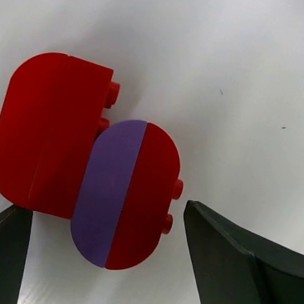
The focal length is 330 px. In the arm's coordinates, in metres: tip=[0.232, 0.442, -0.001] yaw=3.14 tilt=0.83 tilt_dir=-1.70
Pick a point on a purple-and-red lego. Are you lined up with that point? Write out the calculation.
Purple-and-red lego: pixel (123, 194)
Going straight down, the gripper lands at: (107, 212)
Error right in the image ≈ 0.005 m
Error up in the image ≈ 0.010 m
Image right, in the arm's axes = (cos(yaw), sin(yaw)) = (cos(3.14), sin(3.14)) = (-1.000, 0.002)
Image up, in the arm's axes = (-sin(yaw), cos(yaw)) = (-0.002, -1.000)
Move = error right · image right + error up · image up = 0.005 · (-1.000, 0.002) + 0.010 · (-0.002, -1.000) = (-0.005, -0.010) m
Goal = tip + move = (0.232, 0.442) + (-0.005, -0.010) = (0.227, 0.432) m
Length of the move = √((-0.005)² + (-0.010)²) = 0.011 m
Lined up (within 0.02 m)? 0.011 < 0.02, so yes
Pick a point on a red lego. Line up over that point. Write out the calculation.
Red lego: pixel (45, 132)
Going straight down, the gripper lands at: (107, 212)
Error right in the image ≈ -0.026 m
Error up in the image ≈ 0.035 m
Image right, in the arm's axes = (cos(yaw), sin(yaw)) = (cos(3.14), sin(3.14)) = (-1.000, 0.002)
Image up, in the arm's axes = (-sin(yaw), cos(yaw)) = (-0.002, -1.000)
Move = error right · image right + error up · image up = -0.026 · (-1.000, 0.002) + 0.035 · (-0.002, -1.000) = (0.026, -0.035) m
Goal = tip + move = (0.232, 0.442) + (0.026, -0.035) = (0.258, 0.407) m
Length of the move = √(0.026² + (-0.035)²) = 0.044 m
Already lined up (within 0.02 m)? 0.044 ≥ 0.02, so no
